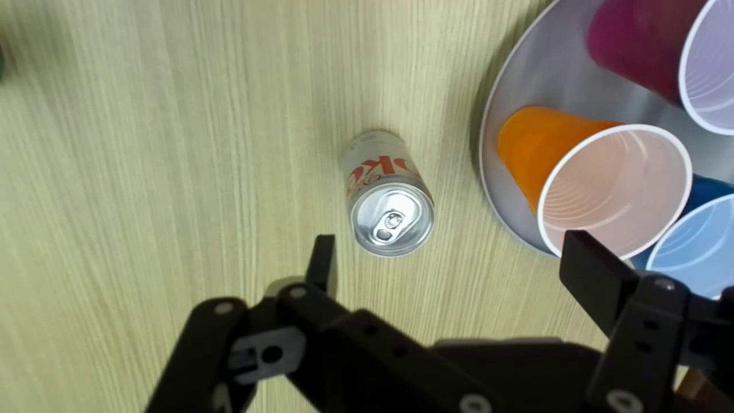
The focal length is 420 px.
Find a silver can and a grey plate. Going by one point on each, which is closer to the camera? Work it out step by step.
Silver can: pixel (388, 195), depth ≈ 25.8 cm
Grey plate: pixel (551, 76), depth ≈ 33.2 cm
Compare the depths: 25.8 < 33.2
Closer to the camera: silver can
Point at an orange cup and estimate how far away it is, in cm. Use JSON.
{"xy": [543, 131], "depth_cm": 28.5}
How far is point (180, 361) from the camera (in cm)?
9.0
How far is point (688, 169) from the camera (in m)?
0.249
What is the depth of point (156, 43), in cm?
30.5
